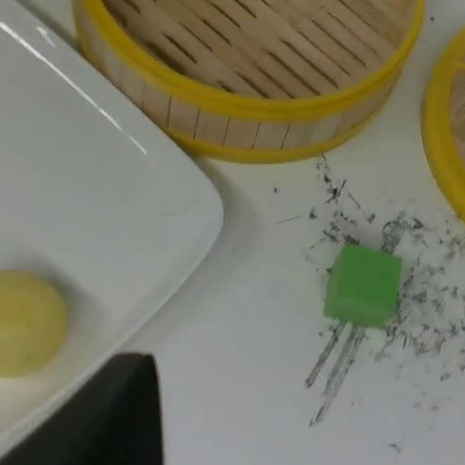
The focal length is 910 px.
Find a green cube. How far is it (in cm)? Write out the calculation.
Position in the image: (364, 283)
Endpoints: (355, 325), (374, 249)
Size in pixels = √((374 - 355)² + (325 - 249)²) = 78 px
Physical size ≈ 4.3 cm
Depth = focal length · physical size / size in pixels = 910 · 4.3 / 78 = 50.2 cm
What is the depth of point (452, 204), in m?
0.538
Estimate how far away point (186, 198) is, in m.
0.517
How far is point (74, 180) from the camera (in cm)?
51.3
